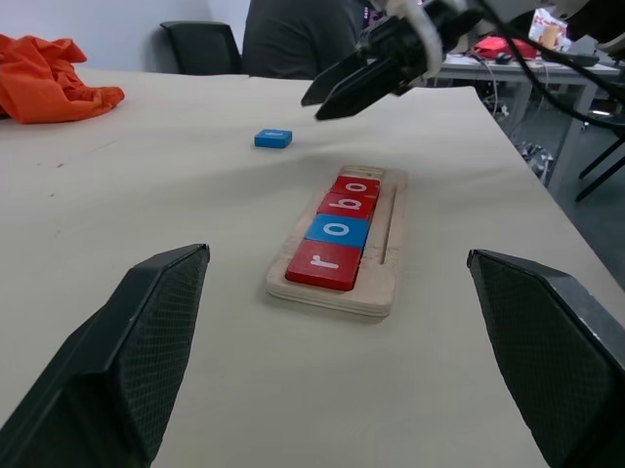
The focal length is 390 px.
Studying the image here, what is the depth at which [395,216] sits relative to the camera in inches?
9.10

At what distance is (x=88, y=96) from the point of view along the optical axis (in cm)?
45.5

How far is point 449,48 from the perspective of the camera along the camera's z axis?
0.917ft

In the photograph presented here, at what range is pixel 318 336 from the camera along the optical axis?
0.515ft

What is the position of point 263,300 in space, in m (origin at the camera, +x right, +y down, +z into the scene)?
(-0.021, 0.029, 0.176)

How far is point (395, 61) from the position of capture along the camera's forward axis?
274mm

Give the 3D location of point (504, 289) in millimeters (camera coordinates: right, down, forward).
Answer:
(43, 11, 85)

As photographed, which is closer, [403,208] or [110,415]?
[110,415]

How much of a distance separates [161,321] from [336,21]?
1046 millimetres

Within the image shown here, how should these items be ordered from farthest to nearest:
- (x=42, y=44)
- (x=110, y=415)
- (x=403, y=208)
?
(x=42, y=44), (x=403, y=208), (x=110, y=415)

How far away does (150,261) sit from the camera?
0.080 m

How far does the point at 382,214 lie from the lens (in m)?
0.234

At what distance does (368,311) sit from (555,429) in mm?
102

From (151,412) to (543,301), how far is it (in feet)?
0.240

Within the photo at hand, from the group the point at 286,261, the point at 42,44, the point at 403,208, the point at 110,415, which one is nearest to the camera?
the point at 110,415

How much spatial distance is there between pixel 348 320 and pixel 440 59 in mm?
213

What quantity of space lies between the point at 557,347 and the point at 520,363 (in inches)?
0.49

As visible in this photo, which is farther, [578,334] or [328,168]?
[328,168]

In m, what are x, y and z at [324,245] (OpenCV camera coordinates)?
(0.007, 0.004, 0.193)

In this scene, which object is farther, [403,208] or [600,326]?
[403,208]

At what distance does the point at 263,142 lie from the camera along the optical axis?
13.88 inches

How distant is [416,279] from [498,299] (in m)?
0.105

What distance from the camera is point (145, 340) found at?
64 millimetres
